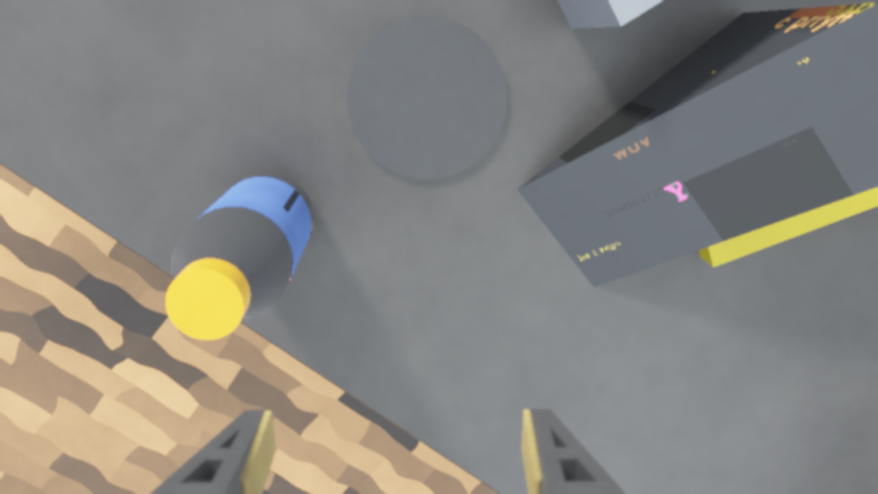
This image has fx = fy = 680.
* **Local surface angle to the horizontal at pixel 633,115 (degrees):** 90
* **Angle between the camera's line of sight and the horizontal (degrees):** 73
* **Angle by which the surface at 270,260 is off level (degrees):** 65
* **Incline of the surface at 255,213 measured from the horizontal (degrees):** 89
